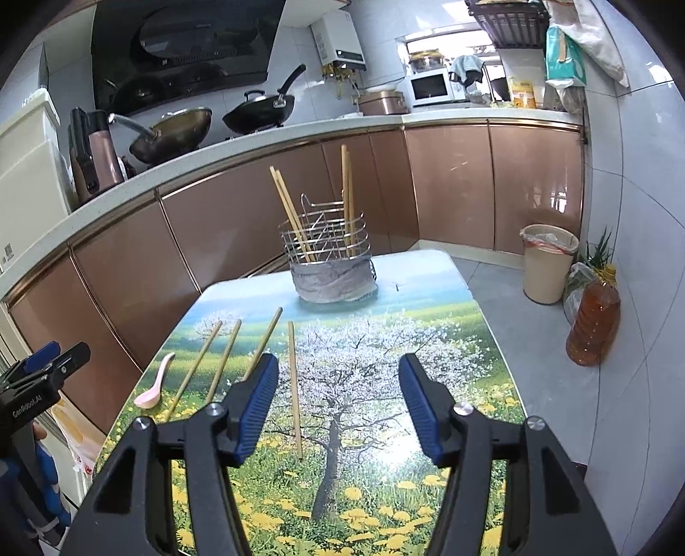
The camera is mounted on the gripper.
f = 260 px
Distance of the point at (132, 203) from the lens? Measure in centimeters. about 44.1 cm
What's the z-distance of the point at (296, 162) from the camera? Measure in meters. about 0.751 m
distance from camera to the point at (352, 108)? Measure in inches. about 61.3 in
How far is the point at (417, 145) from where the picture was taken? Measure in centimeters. about 113.7 cm
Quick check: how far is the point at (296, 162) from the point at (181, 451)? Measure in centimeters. about 82.6 cm
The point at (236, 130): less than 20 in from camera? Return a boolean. false
